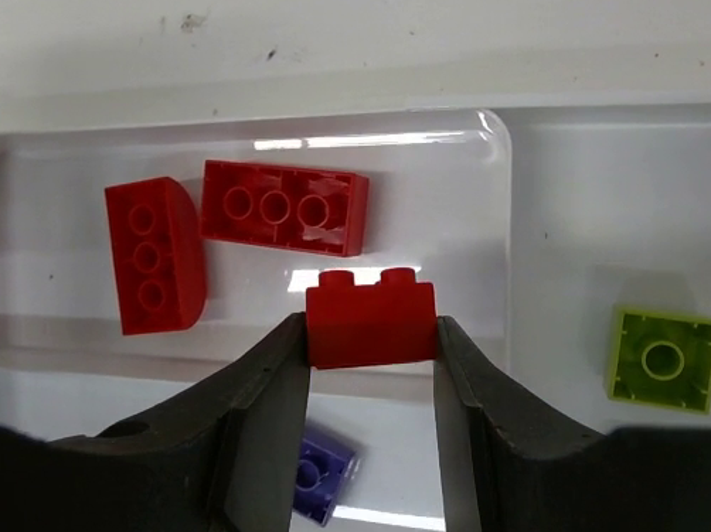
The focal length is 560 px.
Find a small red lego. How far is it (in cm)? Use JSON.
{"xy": [370, 323], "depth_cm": 13.9}
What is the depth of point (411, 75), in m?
0.226
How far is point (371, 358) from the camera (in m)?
0.138
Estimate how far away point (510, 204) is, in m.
0.213
